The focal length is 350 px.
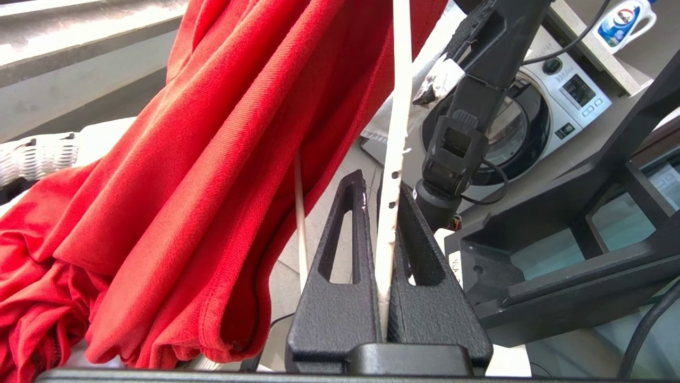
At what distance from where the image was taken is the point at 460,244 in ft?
0.958

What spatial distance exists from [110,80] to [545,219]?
36.46 inches

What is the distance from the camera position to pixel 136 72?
880mm

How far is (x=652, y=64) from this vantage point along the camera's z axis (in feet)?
4.109

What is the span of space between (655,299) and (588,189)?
3.21 inches

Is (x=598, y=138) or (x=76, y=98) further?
(x=598, y=138)

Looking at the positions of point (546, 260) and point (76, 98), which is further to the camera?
point (76, 98)

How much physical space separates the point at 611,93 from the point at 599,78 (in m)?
0.065

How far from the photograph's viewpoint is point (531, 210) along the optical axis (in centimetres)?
26.7

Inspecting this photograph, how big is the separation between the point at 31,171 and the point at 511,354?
579 mm

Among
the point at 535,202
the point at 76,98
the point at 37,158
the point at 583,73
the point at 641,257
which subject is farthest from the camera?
the point at 583,73

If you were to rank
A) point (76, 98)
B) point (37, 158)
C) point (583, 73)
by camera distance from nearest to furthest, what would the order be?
1. point (37, 158)
2. point (76, 98)
3. point (583, 73)

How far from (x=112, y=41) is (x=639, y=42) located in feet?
5.397

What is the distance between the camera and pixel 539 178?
1.418 m

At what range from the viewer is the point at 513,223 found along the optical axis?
10.93 inches

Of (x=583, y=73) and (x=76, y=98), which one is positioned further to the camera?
(x=583, y=73)

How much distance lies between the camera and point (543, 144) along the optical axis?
1.329 m

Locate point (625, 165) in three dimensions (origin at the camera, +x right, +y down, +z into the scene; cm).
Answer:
(19.2, -2.0, 22.8)

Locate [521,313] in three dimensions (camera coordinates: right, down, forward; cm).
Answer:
(11.5, 7.5, 21.7)

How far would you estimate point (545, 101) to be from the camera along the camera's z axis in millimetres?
1186

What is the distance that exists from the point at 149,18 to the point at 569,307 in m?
0.990

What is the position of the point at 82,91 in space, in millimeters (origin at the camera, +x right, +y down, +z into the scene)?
(-551, -222, 735)

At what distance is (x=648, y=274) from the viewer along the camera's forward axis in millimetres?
179
